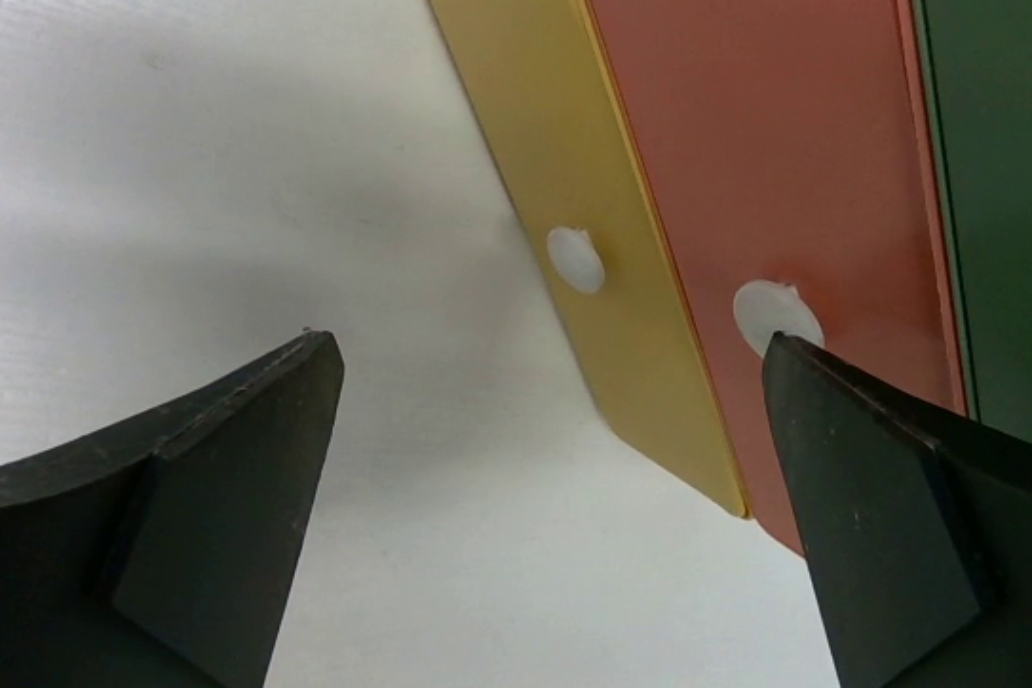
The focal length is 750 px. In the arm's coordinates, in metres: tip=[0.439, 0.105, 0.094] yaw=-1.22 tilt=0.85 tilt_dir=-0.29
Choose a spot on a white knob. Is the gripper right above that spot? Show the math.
White knob: at (573, 253)
Spot straight below the gripper: (381, 261)
Error right in the image ~ 0.039 m
Error up in the image ~ 0.005 m
Image right, in the arm's axes = (cos(yaw), sin(yaw)) = (cos(-1.22), sin(-1.22)) = (0.344, -0.939)
Image up, in the arm's axes = (-sin(yaw), cos(yaw)) = (0.939, 0.344)
Move = error right * image right + error up * image up = 0.039 * (0.344, -0.939) + 0.005 * (0.939, 0.344) = (0.018, -0.035) m
New position = tip + move = (0.439, 0.105) + (0.018, -0.035) = (0.457, 0.070) m
Distance to move = sqrt(0.018**2 + (-0.035)**2) = 0.039 m
Lined up (within 0.02 m)? 0.039 >= 0.02, so no
